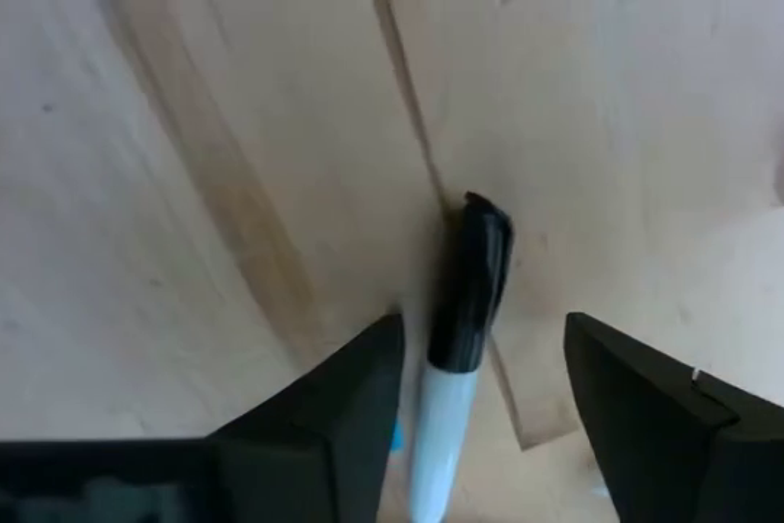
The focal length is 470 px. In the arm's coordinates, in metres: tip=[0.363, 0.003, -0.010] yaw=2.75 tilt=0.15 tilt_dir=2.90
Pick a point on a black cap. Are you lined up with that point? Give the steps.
Black cap: at (462, 314)
Spot straight below the gripper: (493, 337)
Gap right in the image ~ -0.008 m
Gap up in the image ~ 0.010 m
Image right, in the arm's axes = (cos(yaw), sin(yaw)) = (cos(2.75), sin(2.75)) = (-0.924, 0.382)
Image up, in the arm's axes = (-sin(yaw), cos(yaw)) = (-0.382, -0.924)
Move = gap right * image right + gap up * image up = -0.008 * (-0.924, 0.382) + 0.010 * (-0.382, -0.924) = (0.004, -0.012) m
Target = tip + move = (0.363, 0.003) + (0.004, -0.012) = (0.367, -0.009) m
Length of the move = sqrt(0.004**2 + (-0.012)**2) = 0.013 m
Lined up (within 0.02 m)? 0.013 < 0.02, so yes
